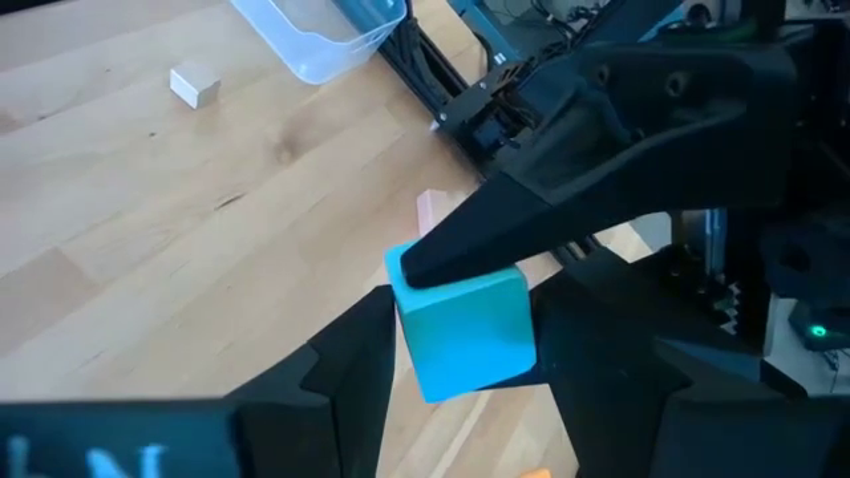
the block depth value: 4.1 in.
